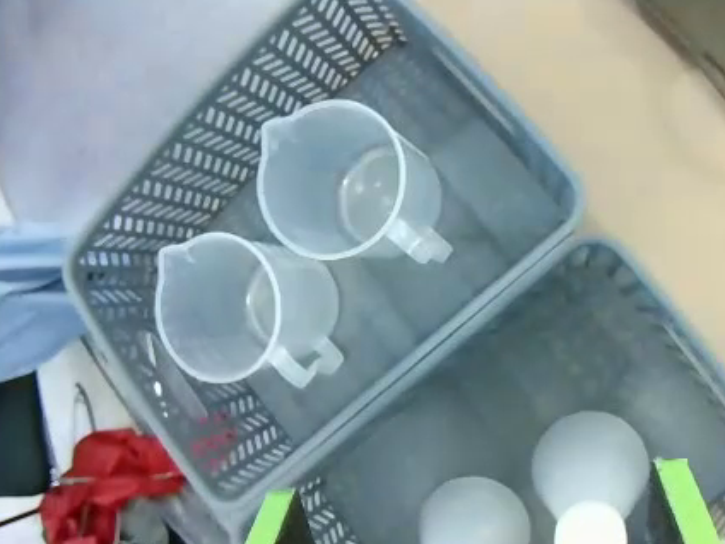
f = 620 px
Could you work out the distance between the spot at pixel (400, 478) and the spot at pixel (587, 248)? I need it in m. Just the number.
0.24
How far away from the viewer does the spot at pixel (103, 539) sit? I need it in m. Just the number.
1.43
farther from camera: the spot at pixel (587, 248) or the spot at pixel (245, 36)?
spot at pixel (245, 36)
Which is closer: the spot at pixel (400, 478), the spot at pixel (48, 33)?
spot at pixel (400, 478)
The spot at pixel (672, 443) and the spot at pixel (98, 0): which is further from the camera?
spot at pixel (98, 0)
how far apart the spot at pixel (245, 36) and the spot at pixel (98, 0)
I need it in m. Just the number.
0.66
